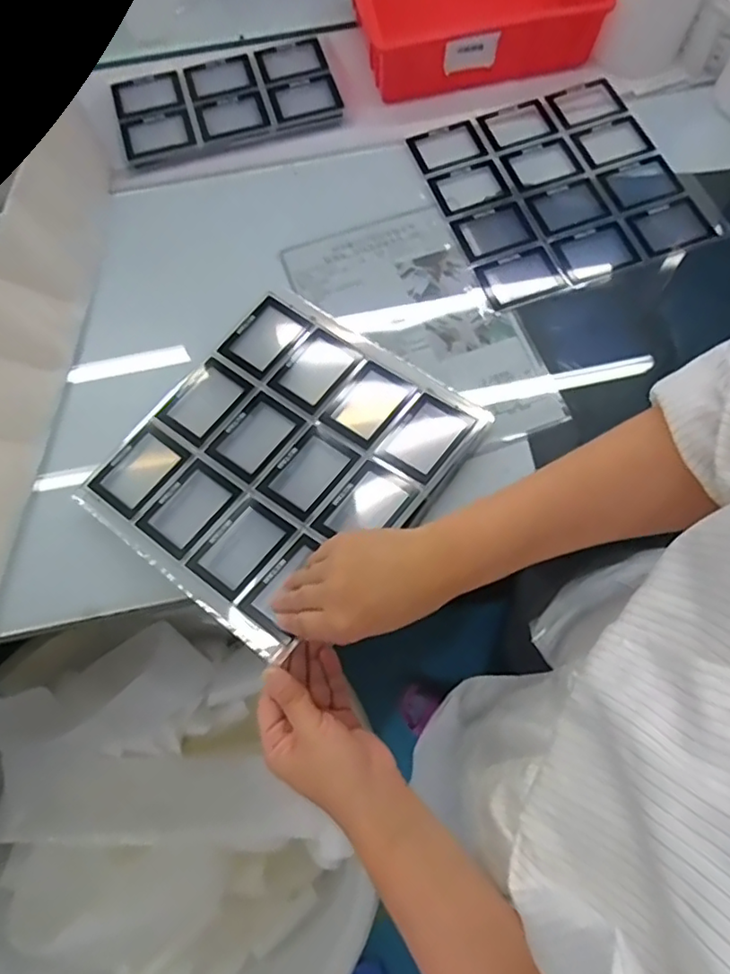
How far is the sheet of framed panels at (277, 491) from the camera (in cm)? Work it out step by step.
Opposite edges: (387, 349), (172, 584)
Physical span: about 30.2 cm
Span in the image = sqrt((387 - 172)^2 + (584 - 349)^2) = 319 px
Focal length: about 590 px
Distance from the camera = focal length * physical span / span in the image = 590 * 30.2 / 319 = 55.9 cm
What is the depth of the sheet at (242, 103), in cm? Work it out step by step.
Opposite edges: (119, 126), (333, 77)
Physical span: about 27.6 cm
Span in the image = sqrt((333 - 119)^2 + (126 - 77)^2) = 220 px
Distance from the camera = focal length * physical span / span in the image = 590 * 27.6 / 220 = 74.0 cm
